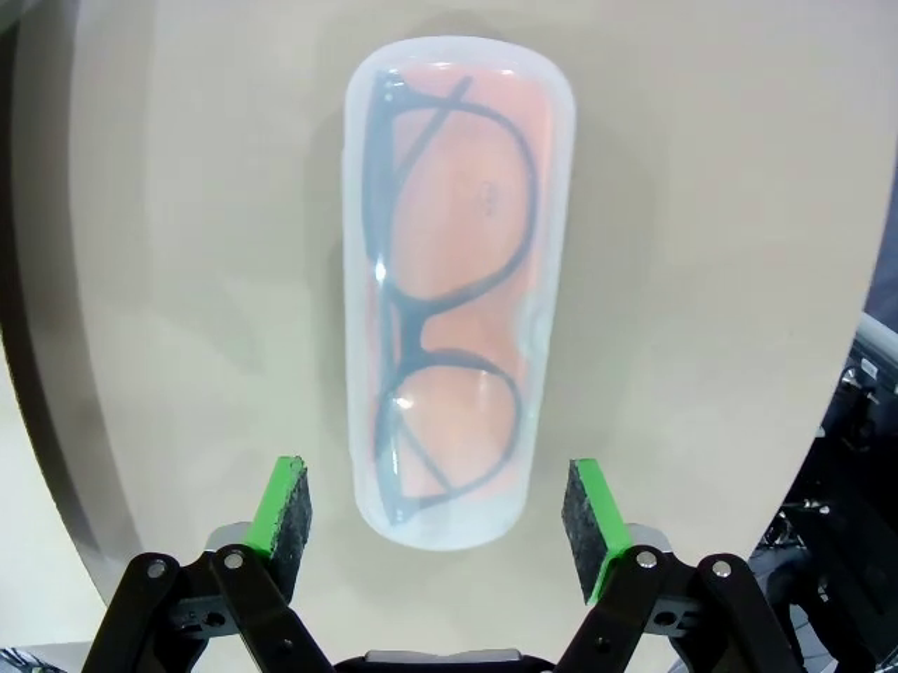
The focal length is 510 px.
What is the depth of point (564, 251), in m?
0.16
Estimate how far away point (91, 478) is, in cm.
20.5
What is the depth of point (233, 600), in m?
0.08
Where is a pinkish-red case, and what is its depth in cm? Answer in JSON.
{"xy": [452, 281], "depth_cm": 14.9}
